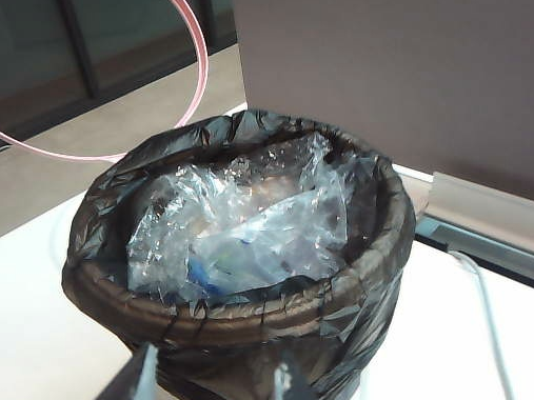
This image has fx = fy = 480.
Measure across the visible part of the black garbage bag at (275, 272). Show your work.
Real size: about 23.9 cm
Edge pixels: (101, 175), (384, 333)
Size in the image = sqrt((384 - 101)^2 + (333 - 175)^2) = 324 px
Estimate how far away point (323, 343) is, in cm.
27.6
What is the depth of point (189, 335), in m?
0.261
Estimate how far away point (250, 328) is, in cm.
25.8
